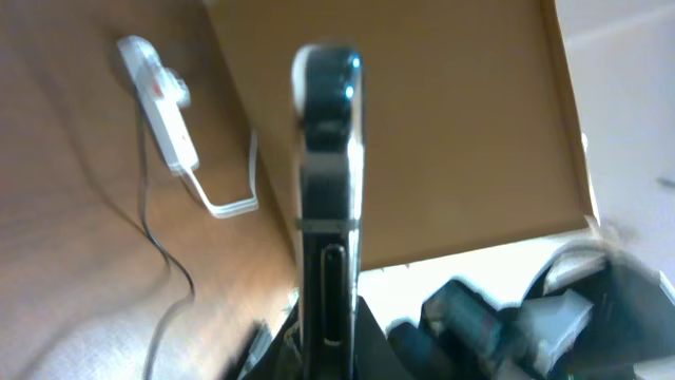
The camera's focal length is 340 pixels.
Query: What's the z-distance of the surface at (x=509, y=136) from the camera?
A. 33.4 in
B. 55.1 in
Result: A
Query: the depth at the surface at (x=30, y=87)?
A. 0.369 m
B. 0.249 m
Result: A
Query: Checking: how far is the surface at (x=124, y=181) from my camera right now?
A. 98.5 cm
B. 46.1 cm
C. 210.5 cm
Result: B
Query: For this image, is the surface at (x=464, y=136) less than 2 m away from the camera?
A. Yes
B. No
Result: A
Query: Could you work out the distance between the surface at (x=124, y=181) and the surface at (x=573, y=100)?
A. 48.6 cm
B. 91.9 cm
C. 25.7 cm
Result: B
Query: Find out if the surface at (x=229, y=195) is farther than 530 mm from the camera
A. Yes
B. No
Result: A
